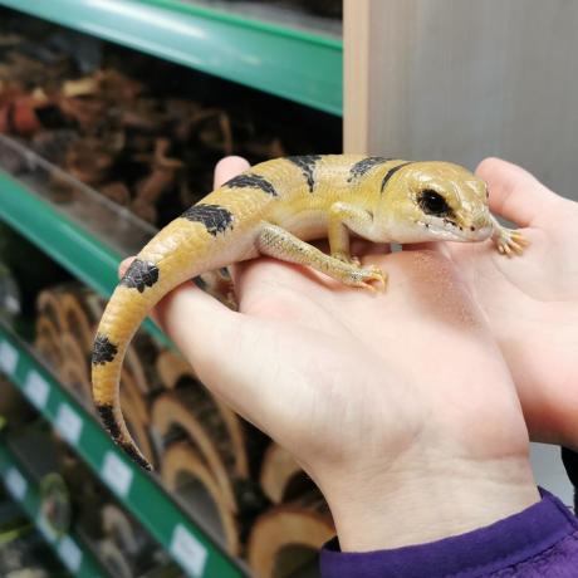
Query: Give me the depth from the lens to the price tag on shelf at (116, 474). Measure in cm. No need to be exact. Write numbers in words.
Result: one hundred seventeen centimetres
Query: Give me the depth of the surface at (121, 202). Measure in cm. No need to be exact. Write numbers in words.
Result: one hundred twenty-one centimetres
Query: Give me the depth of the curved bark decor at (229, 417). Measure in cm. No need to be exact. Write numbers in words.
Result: one hundred two centimetres
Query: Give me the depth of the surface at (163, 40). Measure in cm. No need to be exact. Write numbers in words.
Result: eighty-six centimetres
